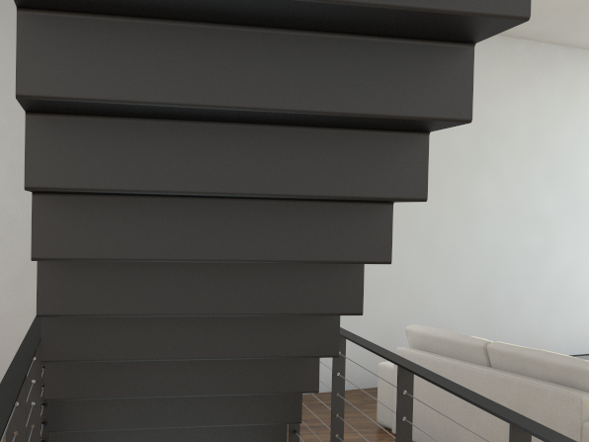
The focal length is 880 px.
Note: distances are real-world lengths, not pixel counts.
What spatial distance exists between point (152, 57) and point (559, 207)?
5.25m

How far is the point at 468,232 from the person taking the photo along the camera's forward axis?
19.8 feet

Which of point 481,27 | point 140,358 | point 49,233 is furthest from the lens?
point 140,358

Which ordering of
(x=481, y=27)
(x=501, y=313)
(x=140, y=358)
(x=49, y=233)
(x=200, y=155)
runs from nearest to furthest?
(x=481, y=27) < (x=200, y=155) < (x=49, y=233) < (x=140, y=358) < (x=501, y=313)

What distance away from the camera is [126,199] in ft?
7.16

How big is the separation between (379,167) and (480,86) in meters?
4.21

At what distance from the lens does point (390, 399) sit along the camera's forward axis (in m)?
4.52

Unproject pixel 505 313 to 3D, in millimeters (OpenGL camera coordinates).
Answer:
(1509, -665, -6211)

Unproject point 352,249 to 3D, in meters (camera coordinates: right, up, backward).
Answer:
(0.15, -0.08, -2.31)

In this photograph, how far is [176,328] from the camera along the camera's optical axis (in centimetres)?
270

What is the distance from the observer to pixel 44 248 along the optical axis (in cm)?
214

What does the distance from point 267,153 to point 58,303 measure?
78 cm

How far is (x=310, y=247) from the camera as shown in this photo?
2.29 m

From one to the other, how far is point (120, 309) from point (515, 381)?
195 centimetres

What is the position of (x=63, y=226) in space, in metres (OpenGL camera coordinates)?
(-0.56, -0.01, -2.15)

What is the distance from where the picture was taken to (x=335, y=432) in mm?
3135

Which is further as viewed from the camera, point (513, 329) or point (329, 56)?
point (513, 329)

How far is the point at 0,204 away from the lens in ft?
14.9

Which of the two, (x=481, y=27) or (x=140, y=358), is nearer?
(x=481, y=27)

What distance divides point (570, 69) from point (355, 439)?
353 cm

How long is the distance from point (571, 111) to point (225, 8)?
537 centimetres

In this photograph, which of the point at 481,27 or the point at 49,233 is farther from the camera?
the point at 49,233

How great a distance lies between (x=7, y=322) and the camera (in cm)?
456
